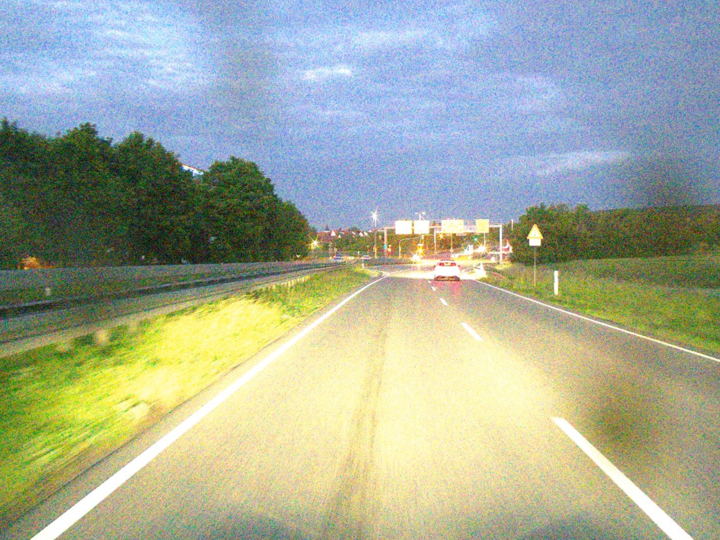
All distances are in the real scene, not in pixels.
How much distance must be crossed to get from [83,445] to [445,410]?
3.46 m

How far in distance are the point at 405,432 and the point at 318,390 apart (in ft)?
7.72

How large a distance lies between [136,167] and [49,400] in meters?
75.5

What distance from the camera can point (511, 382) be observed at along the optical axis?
9.87m

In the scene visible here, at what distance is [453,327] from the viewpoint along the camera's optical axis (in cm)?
1764

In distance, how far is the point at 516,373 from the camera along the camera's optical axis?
1062 centimetres

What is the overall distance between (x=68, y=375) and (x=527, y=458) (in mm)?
4733

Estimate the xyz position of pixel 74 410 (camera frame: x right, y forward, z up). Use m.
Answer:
(-2.50, 7.14, -1.18)

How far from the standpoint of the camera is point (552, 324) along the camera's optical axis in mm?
18974

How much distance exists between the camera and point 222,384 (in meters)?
9.75

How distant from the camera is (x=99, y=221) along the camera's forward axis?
66325 millimetres

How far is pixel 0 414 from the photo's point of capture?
257 inches

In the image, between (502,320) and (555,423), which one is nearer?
(555,423)

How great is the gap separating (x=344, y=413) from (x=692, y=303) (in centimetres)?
1532

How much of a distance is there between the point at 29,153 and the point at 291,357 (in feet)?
189

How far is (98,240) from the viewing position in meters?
64.6

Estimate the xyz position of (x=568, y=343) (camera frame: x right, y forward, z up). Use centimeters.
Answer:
(393, 1471, -131)

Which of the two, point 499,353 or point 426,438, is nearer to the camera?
point 426,438

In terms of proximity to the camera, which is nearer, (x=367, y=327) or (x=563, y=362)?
(x=563, y=362)

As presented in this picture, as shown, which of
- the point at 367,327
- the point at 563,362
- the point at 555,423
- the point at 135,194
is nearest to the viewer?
the point at 555,423

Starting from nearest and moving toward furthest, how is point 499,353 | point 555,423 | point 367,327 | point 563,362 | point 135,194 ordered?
point 555,423 → point 563,362 → point 499,353 → point 367,327 → point 135,194

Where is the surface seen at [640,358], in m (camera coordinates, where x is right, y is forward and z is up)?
(4.47, 12.37, -1.35)

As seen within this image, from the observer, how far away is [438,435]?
6929 mm
